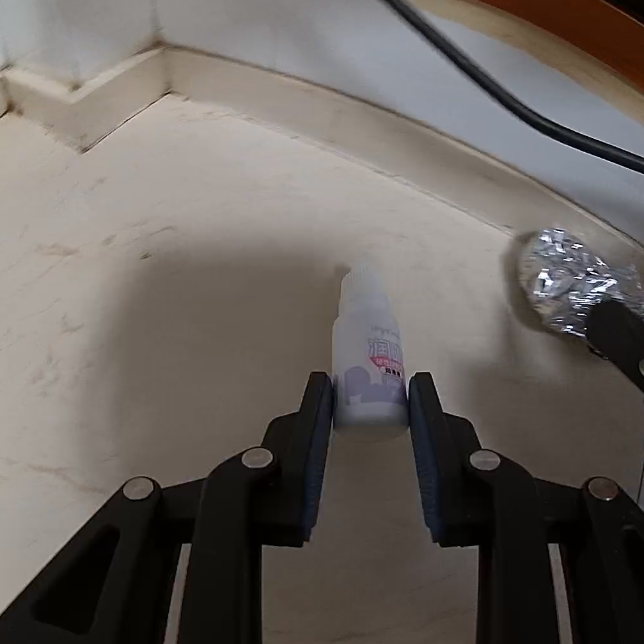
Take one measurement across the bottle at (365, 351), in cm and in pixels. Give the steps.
Physical size ≈ 2.3 cm
Endpoints: (332, 354), (401, 349)
Size in the image = √((401 − 332)² + (354 − 349)²) = 69 px
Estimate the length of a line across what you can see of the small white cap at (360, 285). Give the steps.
Physical size ≈ 1.7 cm
Endpoints: (341, 288), (382, 283)
Size in the image = √((382 − 341)² + (288 − 283)²) = 41 px
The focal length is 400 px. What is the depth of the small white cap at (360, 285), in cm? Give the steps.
Depth = focal length × physical size / size in the image = 400 × 1.7 / 41 = 16.6 cm
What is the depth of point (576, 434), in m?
0.161
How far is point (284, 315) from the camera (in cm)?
17.0
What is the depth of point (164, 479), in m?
0.122
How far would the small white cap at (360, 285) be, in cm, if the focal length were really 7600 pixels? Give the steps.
Depth = focal length × physical size / size in the image = 7600 × 1.7 / 41 = 315.1 cm
